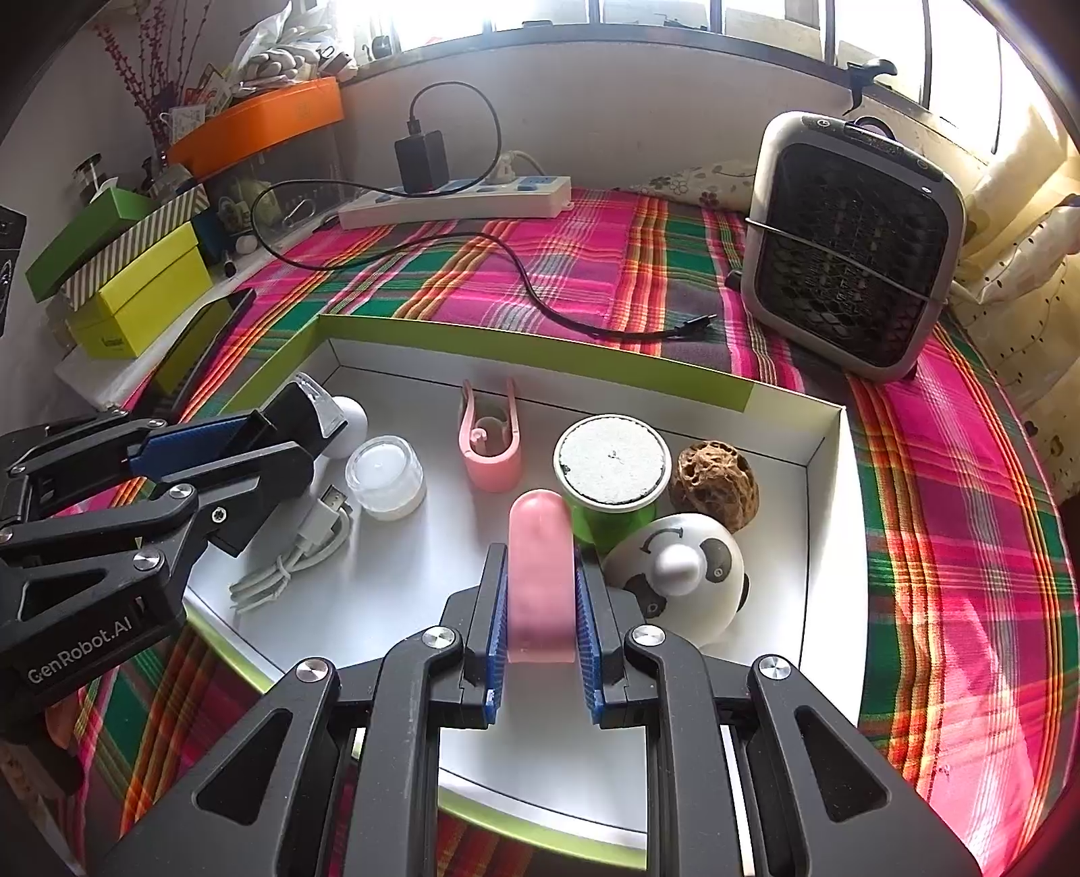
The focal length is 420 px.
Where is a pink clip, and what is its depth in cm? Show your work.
Position in the image: (489, 440)
Endpoints: (459, 438), (519, 434)
Size in pixels = sqrt((519 - 459)**2 + (438 - 434)**2) = 60 px
Physical size ~ 2.1 cm
Distance from the camera = focal length * physical size / size in pixels = 420 * 2.1 / 60 = 14.7 cm
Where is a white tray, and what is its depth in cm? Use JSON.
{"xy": [545, 778], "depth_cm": 8.8}
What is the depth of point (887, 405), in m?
0.17
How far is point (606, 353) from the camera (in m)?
0.14
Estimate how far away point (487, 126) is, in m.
0.41
